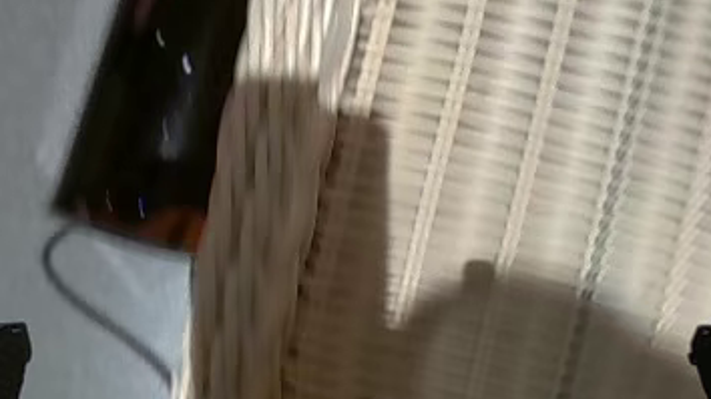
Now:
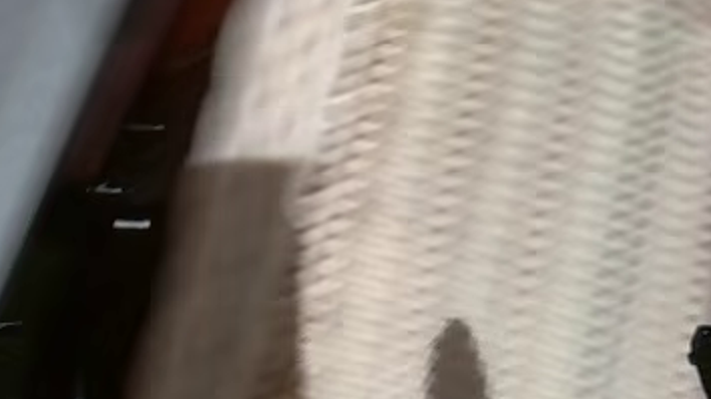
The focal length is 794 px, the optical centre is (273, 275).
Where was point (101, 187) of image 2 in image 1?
moved
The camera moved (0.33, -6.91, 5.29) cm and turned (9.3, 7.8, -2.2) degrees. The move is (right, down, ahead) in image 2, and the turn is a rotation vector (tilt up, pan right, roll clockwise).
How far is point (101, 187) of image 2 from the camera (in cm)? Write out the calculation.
In image 1: it moved, so can't triangulate
Estimated depth: about 16.8 cm
